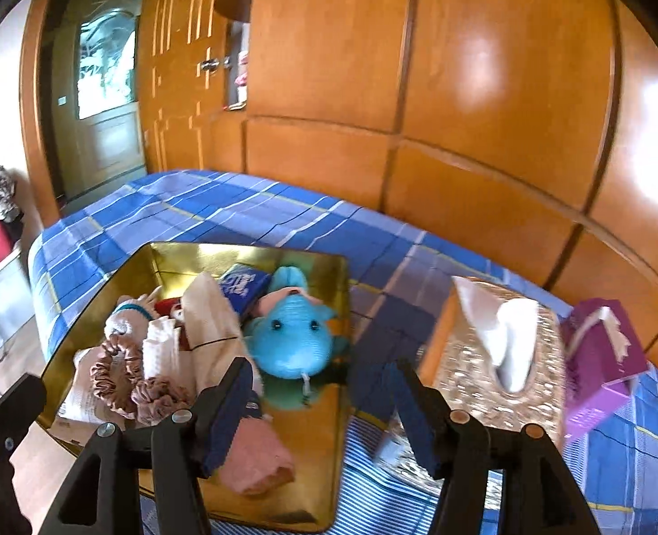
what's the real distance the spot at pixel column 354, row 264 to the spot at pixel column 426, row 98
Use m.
0.321 m.
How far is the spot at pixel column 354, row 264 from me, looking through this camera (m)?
0.388 m.
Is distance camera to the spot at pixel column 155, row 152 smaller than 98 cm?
No.
